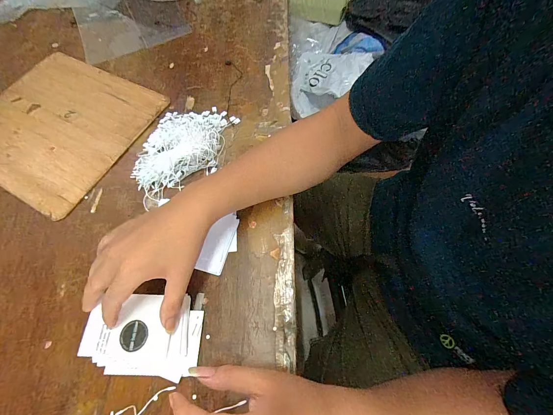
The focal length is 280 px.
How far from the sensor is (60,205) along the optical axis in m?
0.38

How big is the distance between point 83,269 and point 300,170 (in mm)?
295

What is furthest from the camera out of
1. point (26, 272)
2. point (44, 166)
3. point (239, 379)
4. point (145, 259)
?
point (44, 166)

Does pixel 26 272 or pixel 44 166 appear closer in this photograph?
pixel 26 272

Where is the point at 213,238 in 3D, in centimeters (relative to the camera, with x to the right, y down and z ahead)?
(-7.8, 3.8, 34.2)

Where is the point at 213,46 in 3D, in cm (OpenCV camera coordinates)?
(-11.5, -29.4, 50.4)

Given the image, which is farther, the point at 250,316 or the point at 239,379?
the point at 250,316

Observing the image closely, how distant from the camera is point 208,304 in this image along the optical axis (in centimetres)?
31.2

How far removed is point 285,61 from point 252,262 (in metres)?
0.35

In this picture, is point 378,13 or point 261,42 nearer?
point 261,42

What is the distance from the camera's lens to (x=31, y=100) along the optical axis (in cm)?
47.2

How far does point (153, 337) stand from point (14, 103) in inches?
19.02

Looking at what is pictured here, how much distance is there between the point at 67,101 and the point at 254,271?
436 mm

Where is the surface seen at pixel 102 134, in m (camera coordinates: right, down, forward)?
(-0.270, -0.113, 0.427)

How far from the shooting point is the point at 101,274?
26.6cm

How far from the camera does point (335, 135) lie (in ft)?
1.08

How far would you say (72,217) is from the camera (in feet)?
1.22

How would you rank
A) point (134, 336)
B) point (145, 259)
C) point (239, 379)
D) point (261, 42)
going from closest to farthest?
point (239, 379) < point (145, 259) < point (134, 336) < point (261, 42)

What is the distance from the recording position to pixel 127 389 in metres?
0.28

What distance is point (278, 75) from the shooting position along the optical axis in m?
0.46

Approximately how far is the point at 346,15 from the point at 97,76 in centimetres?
95.8

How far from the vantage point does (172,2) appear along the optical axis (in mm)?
583

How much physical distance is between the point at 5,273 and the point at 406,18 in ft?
4.13
